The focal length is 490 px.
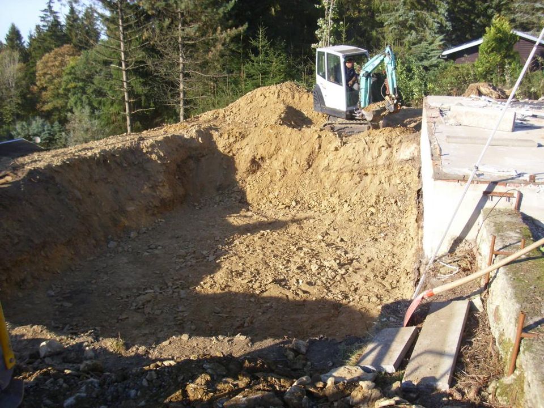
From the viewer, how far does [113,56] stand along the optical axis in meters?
23.1

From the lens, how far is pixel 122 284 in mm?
8102

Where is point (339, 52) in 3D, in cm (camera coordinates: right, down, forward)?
(168, -379, 1237)

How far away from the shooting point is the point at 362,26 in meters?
28.2

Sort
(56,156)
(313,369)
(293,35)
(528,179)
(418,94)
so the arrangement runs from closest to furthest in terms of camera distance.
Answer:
(313,369) → (528,179) → (56,156) → (418,94) → (293,35)

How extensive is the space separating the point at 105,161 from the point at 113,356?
16.9 ft

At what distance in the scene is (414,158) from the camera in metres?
11.0

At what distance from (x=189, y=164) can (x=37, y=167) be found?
3.73m

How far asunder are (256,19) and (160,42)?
517 cm

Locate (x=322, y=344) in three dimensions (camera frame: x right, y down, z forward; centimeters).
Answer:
(64, 178, 627)

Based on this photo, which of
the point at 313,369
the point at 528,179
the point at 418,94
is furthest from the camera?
the point at 418,94

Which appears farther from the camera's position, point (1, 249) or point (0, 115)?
point (0, 115)

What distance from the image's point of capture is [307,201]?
11336 mm

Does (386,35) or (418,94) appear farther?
(386,35)

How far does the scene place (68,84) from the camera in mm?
29125

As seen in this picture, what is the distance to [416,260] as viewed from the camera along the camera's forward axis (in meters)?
8.16

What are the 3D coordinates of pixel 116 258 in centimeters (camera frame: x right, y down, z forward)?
(-283, 98, 896)

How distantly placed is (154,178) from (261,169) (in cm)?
266

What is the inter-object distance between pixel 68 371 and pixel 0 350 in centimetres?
116

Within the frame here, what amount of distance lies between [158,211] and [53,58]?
93.3 feet

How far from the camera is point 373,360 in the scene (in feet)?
17.5

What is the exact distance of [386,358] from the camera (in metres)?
5.25

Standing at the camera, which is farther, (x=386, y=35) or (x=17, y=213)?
(x=386, y=35)
